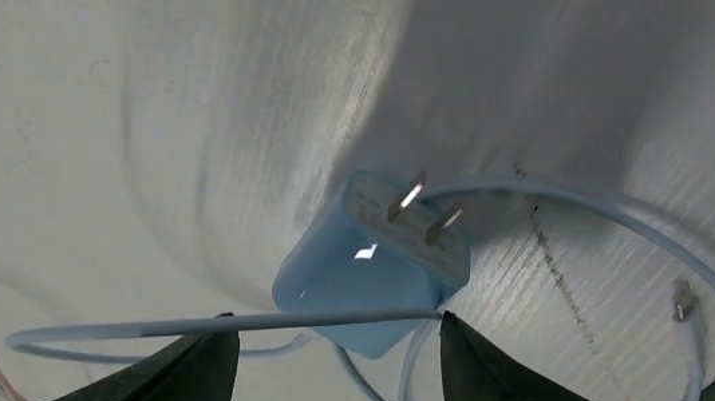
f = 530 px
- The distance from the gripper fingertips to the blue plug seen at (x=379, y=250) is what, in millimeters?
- Close to 31 mm.
